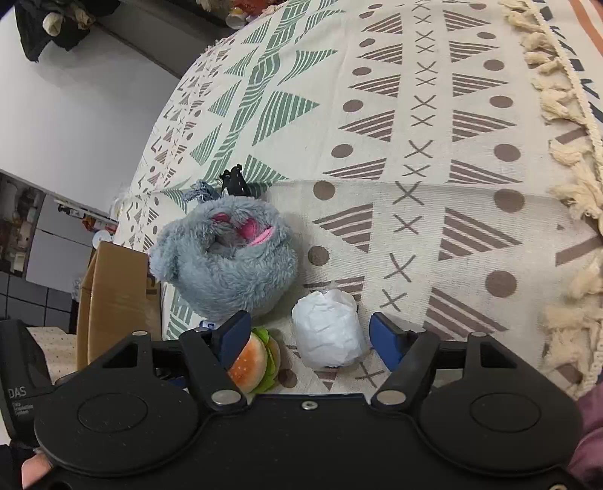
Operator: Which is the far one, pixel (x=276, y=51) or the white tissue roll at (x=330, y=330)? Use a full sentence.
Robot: Comparing how far pixel (x=276, y=51) and the white tissue roll at (x=330, y=330) are from the camera, the farther is pixel (x=276, y=51).
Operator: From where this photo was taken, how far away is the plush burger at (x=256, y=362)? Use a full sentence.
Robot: Seen from the camera, the plush burger at (x=256, y=362) lies at a depth of 6.7in.
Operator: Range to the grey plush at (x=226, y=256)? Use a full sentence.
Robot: The z-distance from the camera to the grey plush at (x=226, y=256) is 6.5in.
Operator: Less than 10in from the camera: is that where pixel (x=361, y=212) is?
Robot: yes
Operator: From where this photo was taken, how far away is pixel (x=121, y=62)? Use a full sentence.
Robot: From the lens, pixel (x=121, y=62) is about 40.4in away.
